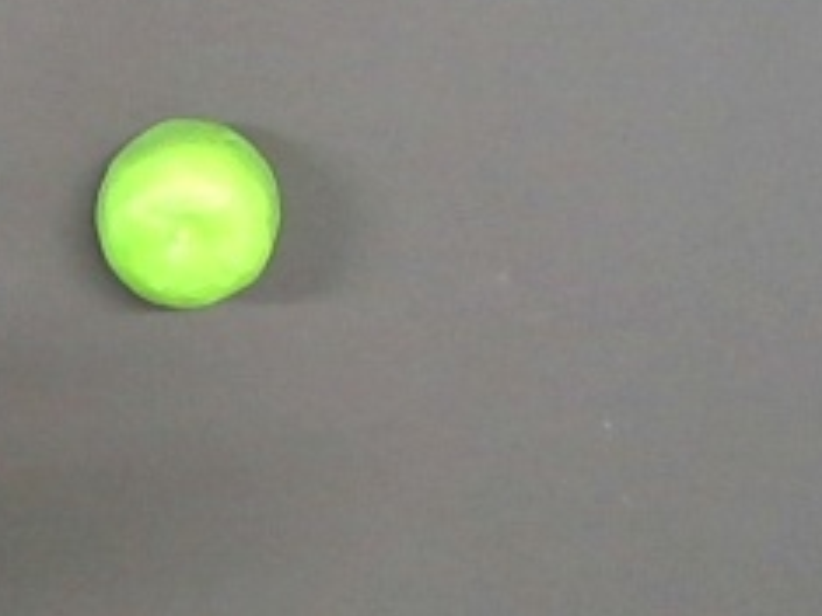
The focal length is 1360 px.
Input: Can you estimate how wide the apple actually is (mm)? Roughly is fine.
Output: 76
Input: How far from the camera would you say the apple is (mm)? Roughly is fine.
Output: 540
